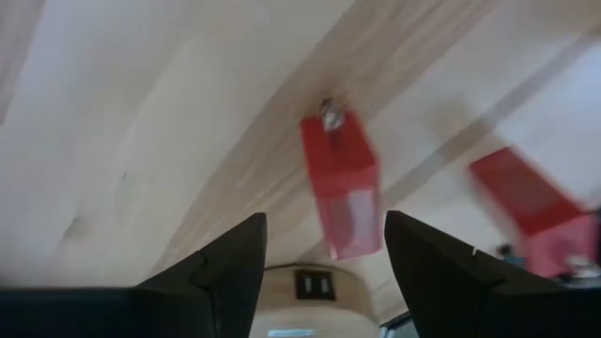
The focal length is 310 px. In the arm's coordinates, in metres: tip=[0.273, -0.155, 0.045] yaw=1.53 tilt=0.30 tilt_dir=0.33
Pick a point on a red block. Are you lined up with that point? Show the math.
Red block: at (556, 228)
Spot straight below the gripper: (327, 211)
Error right in the picture ≈ 0.106 m
Error up in the picture ≈ -0.022 m
Picture right, in the arm's axes = (cos(yaw), sin(yaw)) = (cos(1.53), sin(1.53)) = (0.041, 0.999)
Picture up, in the arm's axes = (-sin(yaw), cos(yaw)) = (-0.999, 0.041)
Move = error right * picture right + error up * picture up = 0.106 * (0.041, 0.999) + (-0.022) * (-0.999, 0.041) = (0.026, 0.105) m
Target = tip + move = (0.273, -0.155) + (0.026, 0.105) = (0.299, -0.050) m
Distance to move = sqrt(0.026^2 + 0.105^2) = 0.108 m
Lined up (within 0.02 m)? 0.108 >= 0.02, so no
